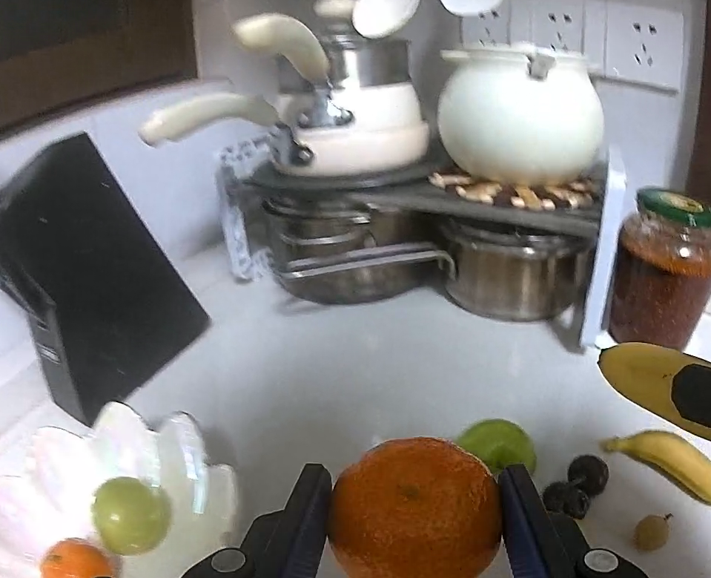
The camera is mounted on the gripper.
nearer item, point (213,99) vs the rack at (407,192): Point (213,99).
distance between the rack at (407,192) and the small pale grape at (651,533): 12.8 inches.
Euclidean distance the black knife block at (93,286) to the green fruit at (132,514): 7.5 inches.
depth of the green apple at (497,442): 9.3 inches.
